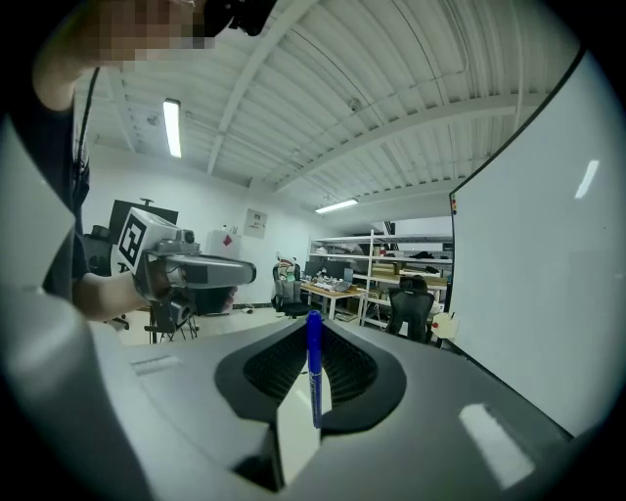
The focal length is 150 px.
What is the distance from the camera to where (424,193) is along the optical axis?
7.717 ft

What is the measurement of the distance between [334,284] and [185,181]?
11.764ft

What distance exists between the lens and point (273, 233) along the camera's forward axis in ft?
11.008

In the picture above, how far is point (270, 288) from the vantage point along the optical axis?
3.294 m

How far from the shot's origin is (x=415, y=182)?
7.791 feet

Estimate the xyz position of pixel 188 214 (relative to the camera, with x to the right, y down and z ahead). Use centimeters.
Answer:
(-243.8, -65.0, 230.8)

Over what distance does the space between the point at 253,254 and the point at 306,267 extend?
4.683 ft

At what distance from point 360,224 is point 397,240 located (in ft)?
4.821

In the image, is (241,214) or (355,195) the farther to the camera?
(355,195)

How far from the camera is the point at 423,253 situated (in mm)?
2172

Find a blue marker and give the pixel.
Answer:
(314, 366)

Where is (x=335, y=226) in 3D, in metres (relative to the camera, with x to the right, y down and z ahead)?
(0.627, -0.697, 4.629)

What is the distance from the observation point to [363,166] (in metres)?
2.306

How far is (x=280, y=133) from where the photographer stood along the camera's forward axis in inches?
69.78

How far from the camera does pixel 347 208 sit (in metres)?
4.130

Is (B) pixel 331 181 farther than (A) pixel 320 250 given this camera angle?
No

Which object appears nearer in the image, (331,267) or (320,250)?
(331,267)

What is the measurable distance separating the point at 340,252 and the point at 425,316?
3487 millimetres
